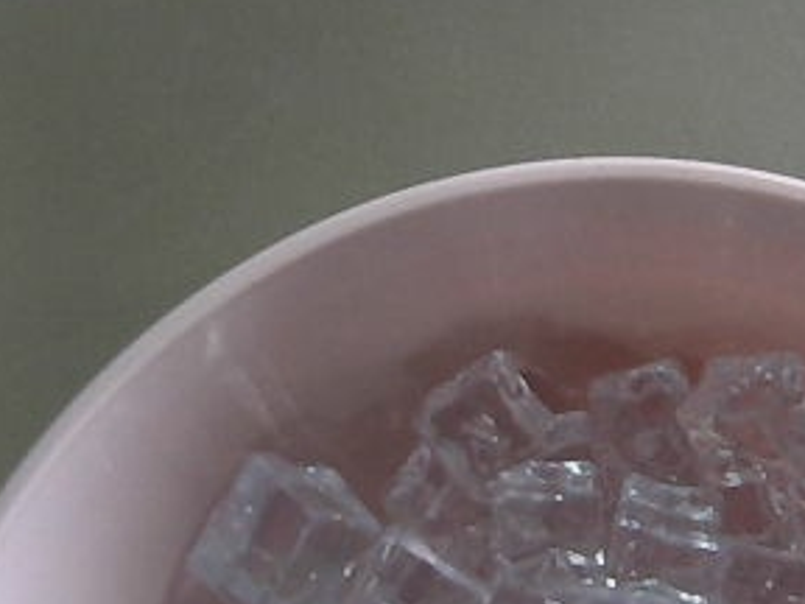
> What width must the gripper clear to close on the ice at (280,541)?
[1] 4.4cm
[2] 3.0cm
2
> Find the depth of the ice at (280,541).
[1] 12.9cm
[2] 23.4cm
2
